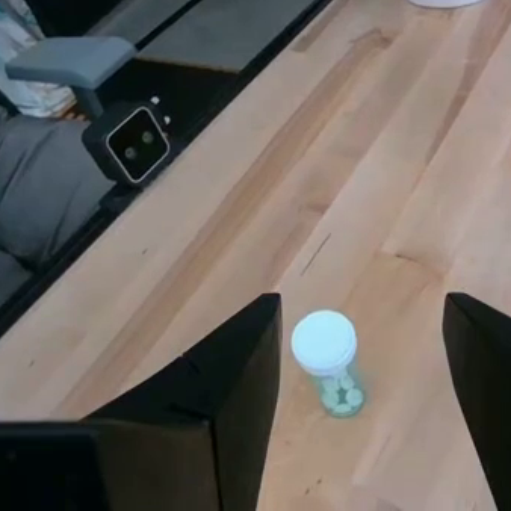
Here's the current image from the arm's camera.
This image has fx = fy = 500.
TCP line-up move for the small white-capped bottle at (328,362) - 10 mm to the left / 60 mm down
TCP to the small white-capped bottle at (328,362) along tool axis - 70 mm
